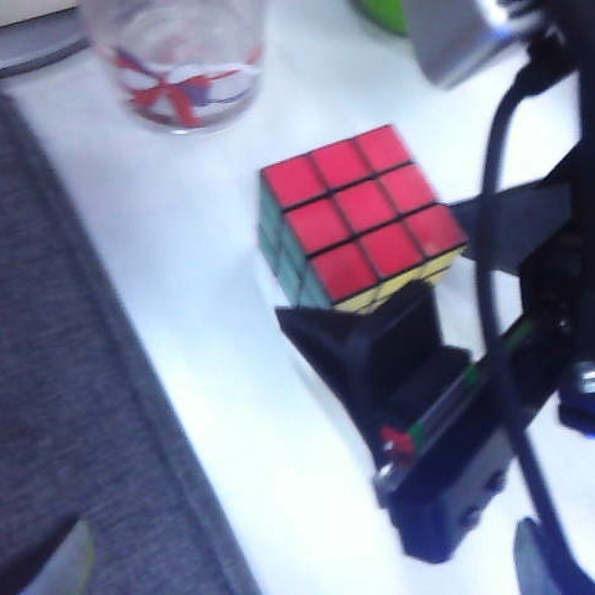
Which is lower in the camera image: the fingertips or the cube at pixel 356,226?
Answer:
The fingertips.
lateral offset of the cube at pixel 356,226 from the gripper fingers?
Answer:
Right: 9 millimetres.
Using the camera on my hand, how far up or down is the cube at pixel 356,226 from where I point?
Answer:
Up: 6 millimetres.
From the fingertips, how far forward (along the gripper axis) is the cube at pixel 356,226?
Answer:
About 120 millimetres.
